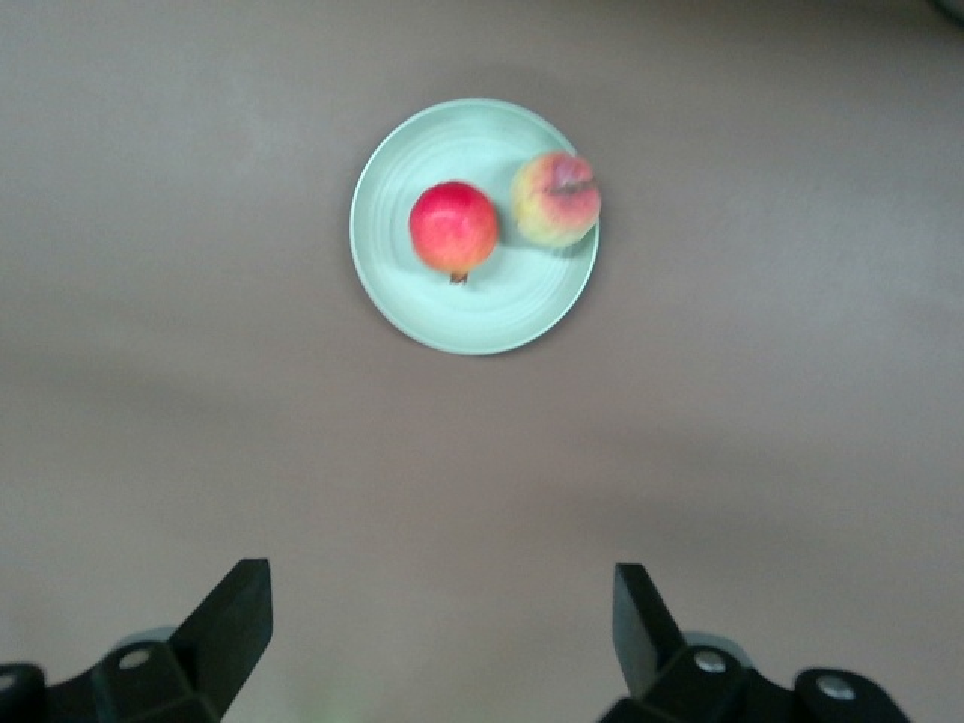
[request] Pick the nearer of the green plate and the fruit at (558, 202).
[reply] the fruit
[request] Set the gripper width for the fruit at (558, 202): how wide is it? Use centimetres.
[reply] ~7.5 centimetres
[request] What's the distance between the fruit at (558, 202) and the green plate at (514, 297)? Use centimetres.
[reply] ~11.2 centimetres
